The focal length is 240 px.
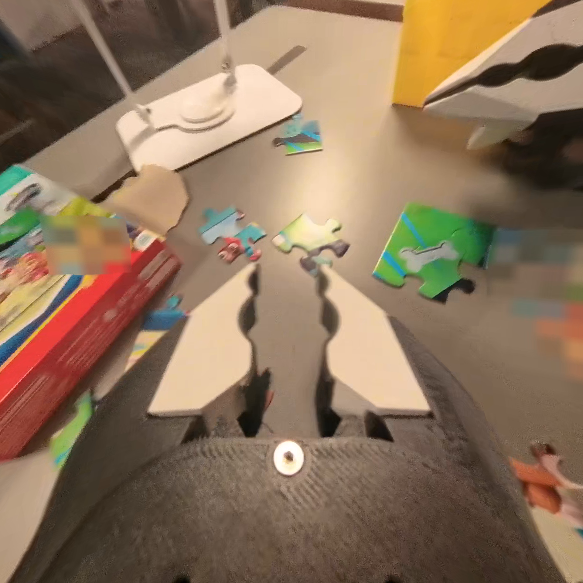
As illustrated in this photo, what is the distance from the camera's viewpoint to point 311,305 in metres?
0.20

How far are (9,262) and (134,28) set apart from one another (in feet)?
11.56

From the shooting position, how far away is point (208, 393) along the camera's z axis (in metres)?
0.07

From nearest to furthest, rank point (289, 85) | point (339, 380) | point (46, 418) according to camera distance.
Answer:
point (339, 380)
point (46, 418)
point (289, 85)

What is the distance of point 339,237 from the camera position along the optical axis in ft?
0.74

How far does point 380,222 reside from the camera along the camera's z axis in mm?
227

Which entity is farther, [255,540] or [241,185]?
[241,185]

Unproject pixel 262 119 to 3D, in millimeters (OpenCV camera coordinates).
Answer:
(-37, -217, 310)

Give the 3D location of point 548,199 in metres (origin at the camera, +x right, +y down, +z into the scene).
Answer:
(0.228, -0.081, 0.217)

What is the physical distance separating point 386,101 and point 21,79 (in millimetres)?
3462

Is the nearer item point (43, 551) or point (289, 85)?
point (43, 551)

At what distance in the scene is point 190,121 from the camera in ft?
1.03

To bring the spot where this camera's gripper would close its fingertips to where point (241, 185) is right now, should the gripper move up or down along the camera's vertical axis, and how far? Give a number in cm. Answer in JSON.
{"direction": "up", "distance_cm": 10.2}

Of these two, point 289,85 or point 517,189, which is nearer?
point 517,189

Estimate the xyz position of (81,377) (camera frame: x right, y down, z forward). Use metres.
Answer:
(-0.163, 0.067, 0.189)

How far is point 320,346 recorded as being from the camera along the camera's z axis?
0.602 ft

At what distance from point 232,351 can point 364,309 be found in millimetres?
53

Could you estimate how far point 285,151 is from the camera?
28.5 cm

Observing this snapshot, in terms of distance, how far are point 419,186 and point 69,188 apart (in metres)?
0.40

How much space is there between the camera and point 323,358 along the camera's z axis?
0.589 ft

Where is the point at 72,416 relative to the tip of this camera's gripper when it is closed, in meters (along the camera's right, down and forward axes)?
(-0.161, 0.107, 0.028)

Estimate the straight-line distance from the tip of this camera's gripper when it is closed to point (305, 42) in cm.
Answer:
46.2

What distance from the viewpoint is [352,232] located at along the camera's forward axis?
226mm

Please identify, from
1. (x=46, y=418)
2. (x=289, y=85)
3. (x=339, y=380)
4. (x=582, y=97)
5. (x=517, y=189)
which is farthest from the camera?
(x=289, y=85)

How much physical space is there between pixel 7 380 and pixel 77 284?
2.78 inches

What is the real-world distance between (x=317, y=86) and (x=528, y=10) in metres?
0.22

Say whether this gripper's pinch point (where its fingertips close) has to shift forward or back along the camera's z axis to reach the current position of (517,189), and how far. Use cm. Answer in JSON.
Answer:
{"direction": "forward", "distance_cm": 7.3}
